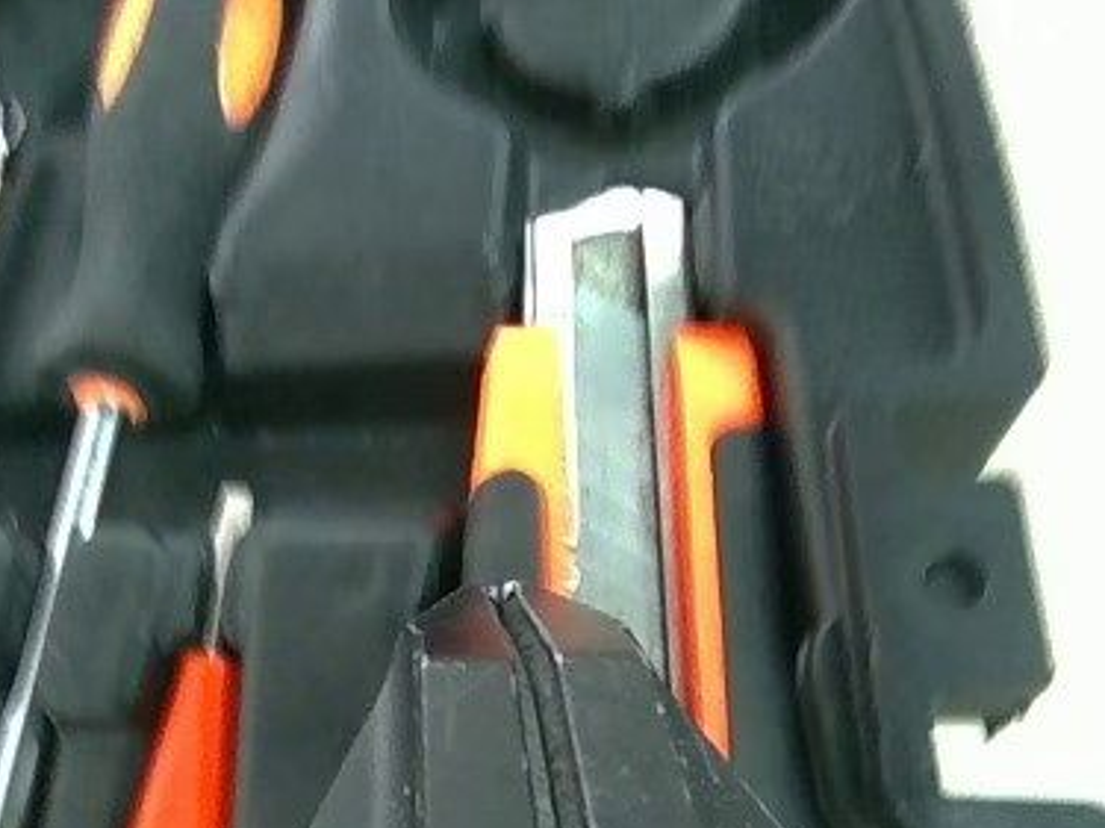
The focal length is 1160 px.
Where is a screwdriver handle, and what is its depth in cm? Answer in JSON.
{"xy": [195, 19], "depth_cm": 15.6}
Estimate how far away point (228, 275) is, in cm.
14.1
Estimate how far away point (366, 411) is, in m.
0.136
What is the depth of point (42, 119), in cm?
16.3
